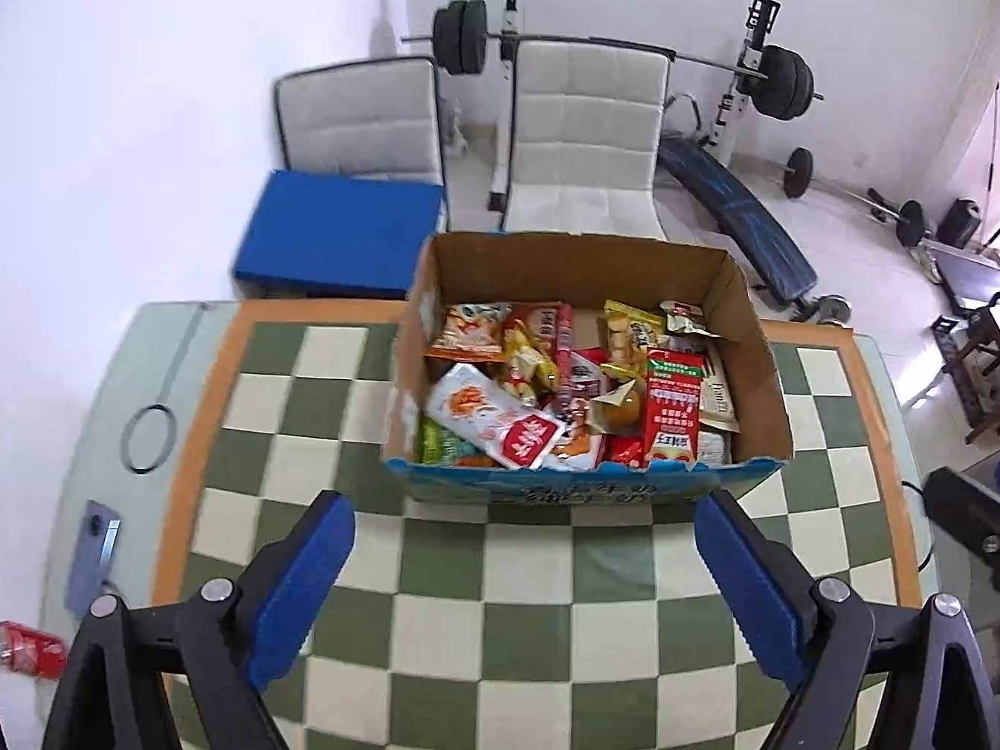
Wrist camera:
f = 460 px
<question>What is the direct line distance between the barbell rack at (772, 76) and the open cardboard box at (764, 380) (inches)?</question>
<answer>73.5 in</answer>
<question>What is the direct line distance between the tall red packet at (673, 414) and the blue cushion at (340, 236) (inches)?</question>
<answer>31.6 in</answer>
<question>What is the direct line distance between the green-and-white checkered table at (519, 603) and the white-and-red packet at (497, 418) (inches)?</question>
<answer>6.8 in</answer>
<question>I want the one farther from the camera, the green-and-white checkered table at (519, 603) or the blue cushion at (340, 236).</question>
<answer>The blue cushion</answer>
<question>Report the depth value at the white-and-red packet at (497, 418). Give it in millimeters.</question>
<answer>414 mm</answer>
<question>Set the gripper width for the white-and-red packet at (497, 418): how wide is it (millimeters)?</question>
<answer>62 mm</answer>
